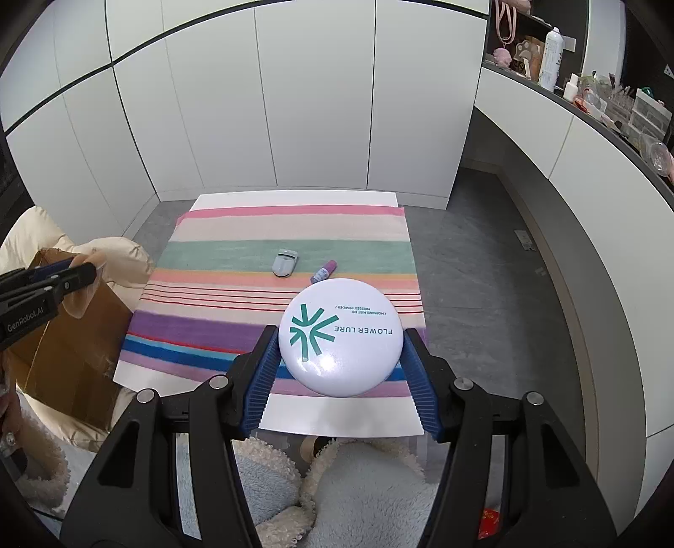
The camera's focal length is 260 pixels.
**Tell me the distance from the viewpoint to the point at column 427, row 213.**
The point at column 427, row 213 sits about 127.9 centimetres away.

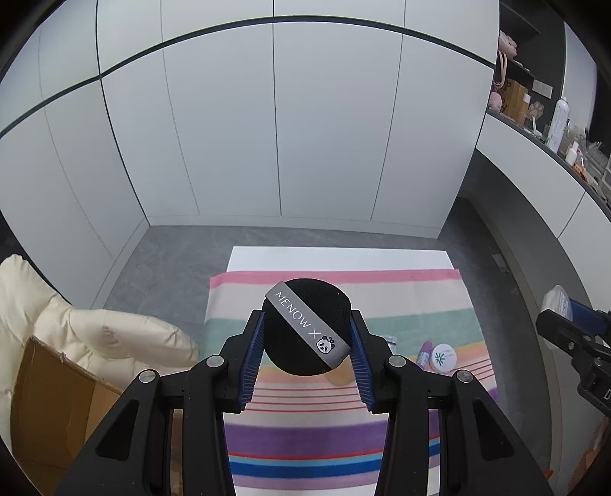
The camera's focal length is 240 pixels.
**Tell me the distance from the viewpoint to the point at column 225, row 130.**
The point at column 225, row 130 sits about 85.6 centimetres away.

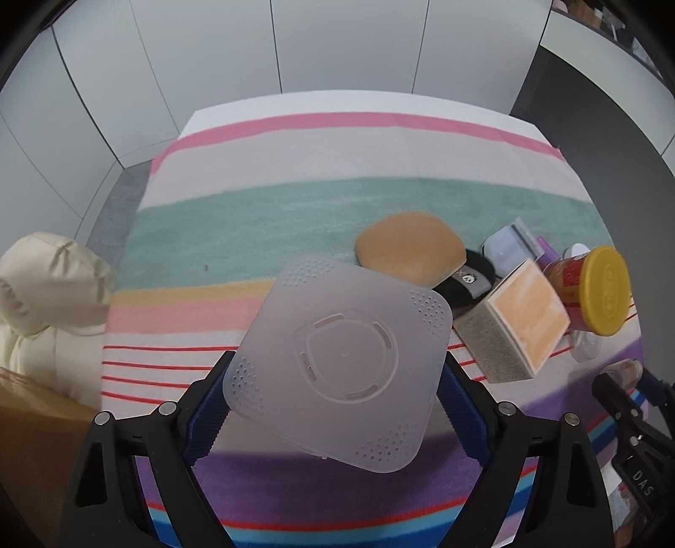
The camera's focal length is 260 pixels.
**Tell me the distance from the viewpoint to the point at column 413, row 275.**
The point at column 413, row 275 sits about 13.7 centimetres away.

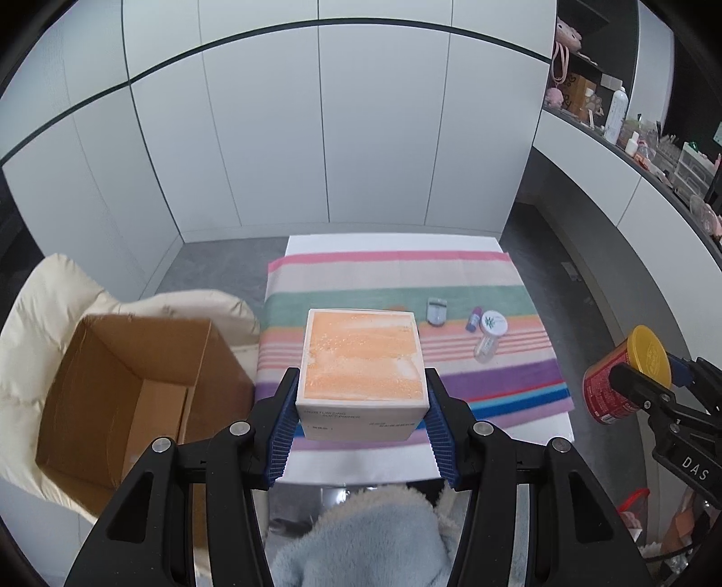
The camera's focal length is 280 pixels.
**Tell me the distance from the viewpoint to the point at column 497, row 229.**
The point at column 497, row 229 sits about 128.6 centimetres away.

